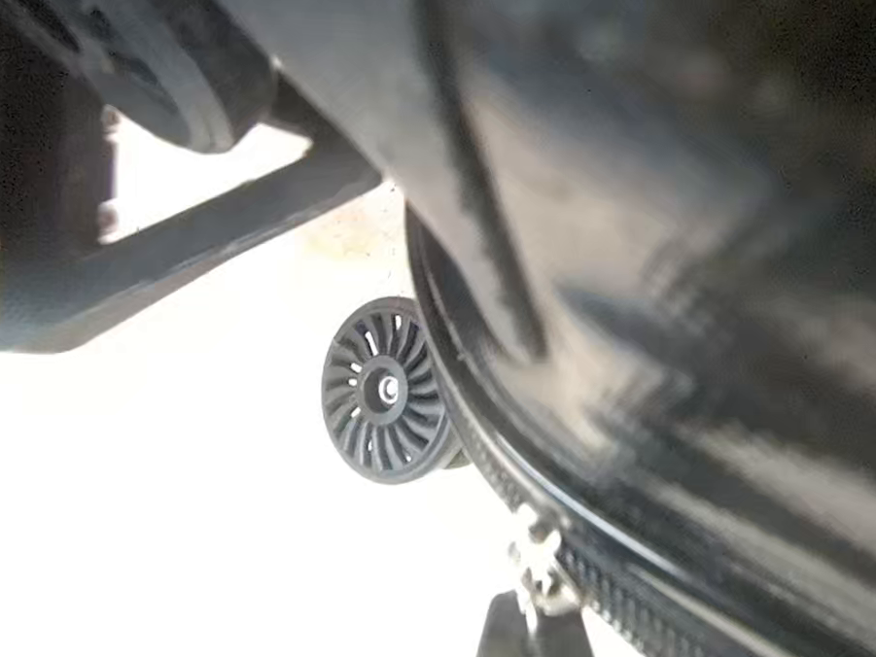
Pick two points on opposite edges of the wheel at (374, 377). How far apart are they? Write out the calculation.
Real size ≈ 6.1 cm
Edge pixels: (356, 311), (404, 481)
Size in the image = √((404 - 356)² + (481 - 311)²) = 177 px
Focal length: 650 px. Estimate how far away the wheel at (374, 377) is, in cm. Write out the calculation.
Distance from the camera = focal length × real size / size in the image = 650 × 6.1 / 177 = 22.4 cm
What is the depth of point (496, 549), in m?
0.21
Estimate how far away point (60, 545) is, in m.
0.25
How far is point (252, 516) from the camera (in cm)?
23.7
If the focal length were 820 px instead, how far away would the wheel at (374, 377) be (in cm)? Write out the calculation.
Distance from the camera = focal length × real size / size in the image = 820 × 6.1 / 177 = 28.3 cm
